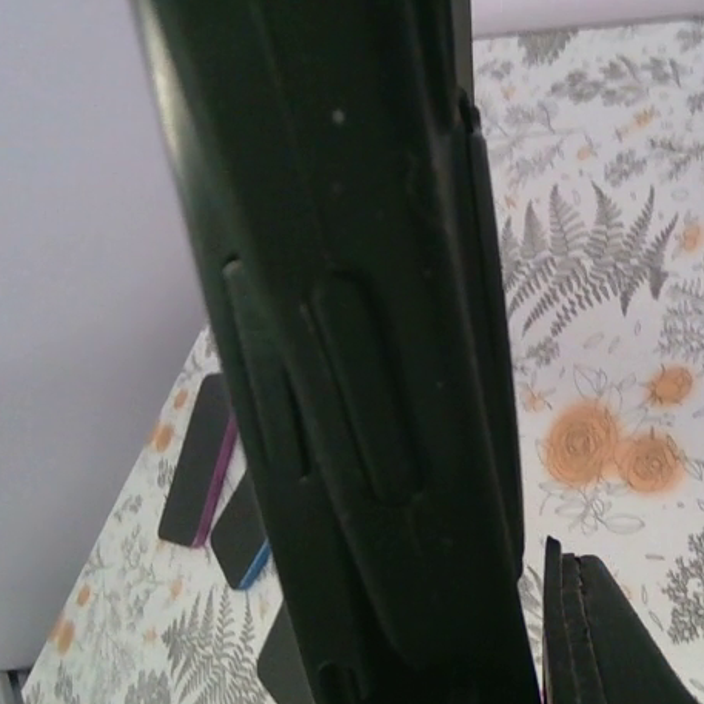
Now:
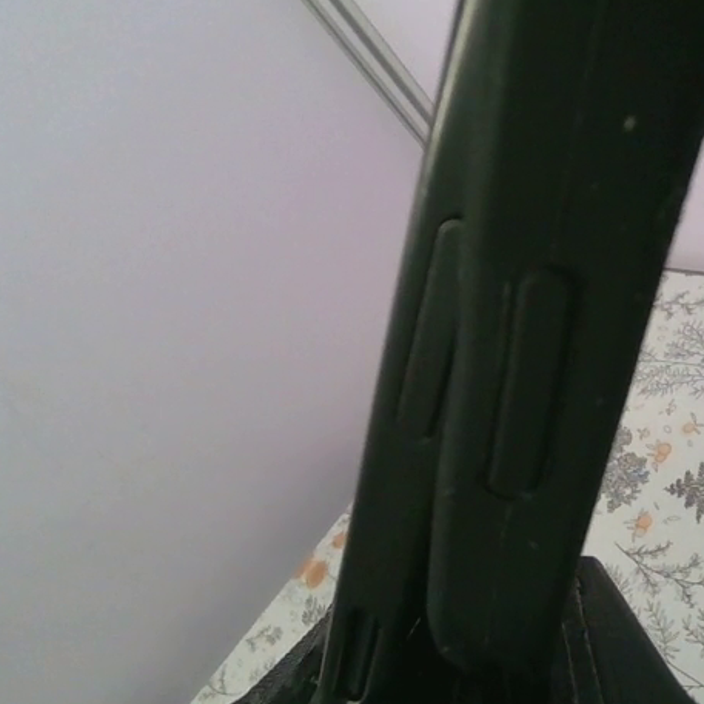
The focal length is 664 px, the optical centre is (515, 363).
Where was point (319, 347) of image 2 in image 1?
[99, 202]
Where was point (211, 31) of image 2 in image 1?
out of view
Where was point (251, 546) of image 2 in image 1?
[97, 425]
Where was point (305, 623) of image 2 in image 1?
[160, 485]
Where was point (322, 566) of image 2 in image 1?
[167, 428]
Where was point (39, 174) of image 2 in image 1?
out of view
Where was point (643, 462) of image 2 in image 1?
hidden
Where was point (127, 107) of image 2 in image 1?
out of view
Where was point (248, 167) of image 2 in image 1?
out of view
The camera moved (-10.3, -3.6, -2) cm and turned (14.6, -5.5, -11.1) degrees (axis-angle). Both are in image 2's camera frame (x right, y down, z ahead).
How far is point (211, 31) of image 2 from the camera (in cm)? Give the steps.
Same point in image 1: out of view, so can't triangulate
Depth by eye ≈ 58.0 cm
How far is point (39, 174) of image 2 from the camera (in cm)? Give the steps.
Same point in image 1: out of view, so can't triangulate
Depth by eye ≈ 53.3 cm
